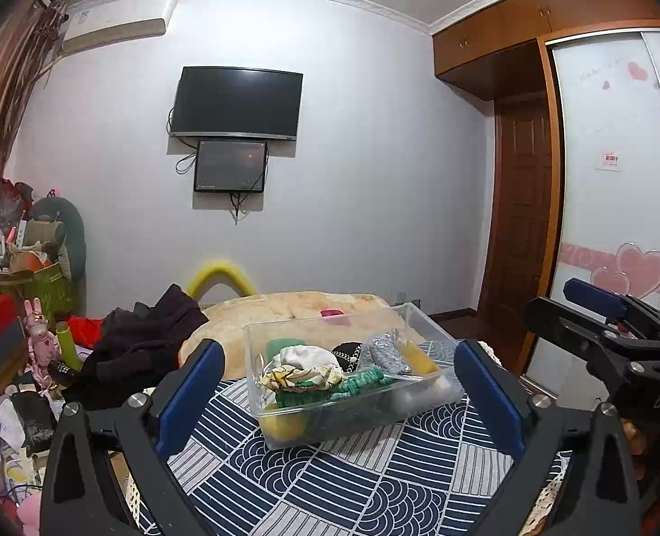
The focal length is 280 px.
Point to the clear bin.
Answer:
(411, 327)

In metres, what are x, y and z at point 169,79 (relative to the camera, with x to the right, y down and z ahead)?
(-0.963, -1.098, 1.159)

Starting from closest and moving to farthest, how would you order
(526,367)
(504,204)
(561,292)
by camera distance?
1. (561,292)
2. (526,367)
3. (504,204)

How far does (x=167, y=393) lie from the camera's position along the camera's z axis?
7.5cm

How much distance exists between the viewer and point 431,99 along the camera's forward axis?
177.0 cm

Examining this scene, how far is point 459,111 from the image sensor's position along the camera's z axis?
187.6cm

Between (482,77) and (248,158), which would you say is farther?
(482,77)

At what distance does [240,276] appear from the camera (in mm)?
1605

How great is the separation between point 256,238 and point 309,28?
146.8 cm

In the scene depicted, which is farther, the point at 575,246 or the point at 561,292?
the point at 561,292

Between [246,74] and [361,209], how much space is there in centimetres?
112.9

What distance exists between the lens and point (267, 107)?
1367 mm

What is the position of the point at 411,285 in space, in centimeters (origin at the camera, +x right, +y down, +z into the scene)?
(63.2, 13.8, 208.4)

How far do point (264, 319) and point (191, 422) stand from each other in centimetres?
70.7

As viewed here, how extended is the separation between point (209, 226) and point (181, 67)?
3.367ft

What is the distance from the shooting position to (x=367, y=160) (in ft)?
5.630

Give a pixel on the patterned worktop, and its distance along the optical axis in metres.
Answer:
[340,491], 0.206 metres

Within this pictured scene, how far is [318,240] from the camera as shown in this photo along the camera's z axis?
173.8 cm

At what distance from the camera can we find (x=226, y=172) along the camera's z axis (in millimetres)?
1381

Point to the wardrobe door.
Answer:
[611, 196]
